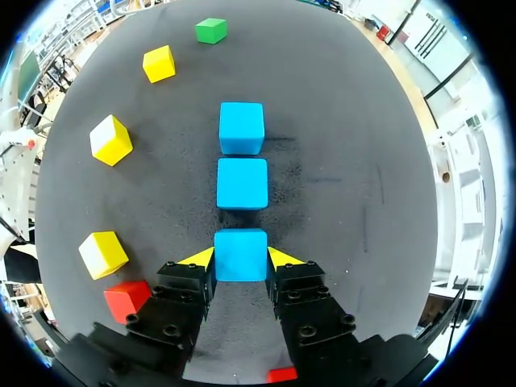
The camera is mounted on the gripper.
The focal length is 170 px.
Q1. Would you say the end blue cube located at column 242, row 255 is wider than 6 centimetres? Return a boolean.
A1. False

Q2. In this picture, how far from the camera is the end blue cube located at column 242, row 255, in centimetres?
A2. 8.7 centimetres

